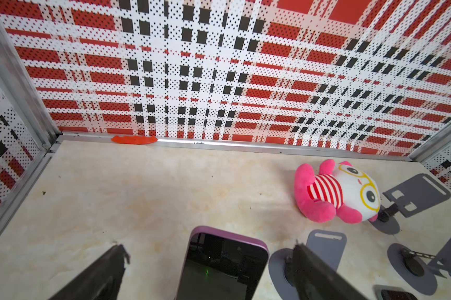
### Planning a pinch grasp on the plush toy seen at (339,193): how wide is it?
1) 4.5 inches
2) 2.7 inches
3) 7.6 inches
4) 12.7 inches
1

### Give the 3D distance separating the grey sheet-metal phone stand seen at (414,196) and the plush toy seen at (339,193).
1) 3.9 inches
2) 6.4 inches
2

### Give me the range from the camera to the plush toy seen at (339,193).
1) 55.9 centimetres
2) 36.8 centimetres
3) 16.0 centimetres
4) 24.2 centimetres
2

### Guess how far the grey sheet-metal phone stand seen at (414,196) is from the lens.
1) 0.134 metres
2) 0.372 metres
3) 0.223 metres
2

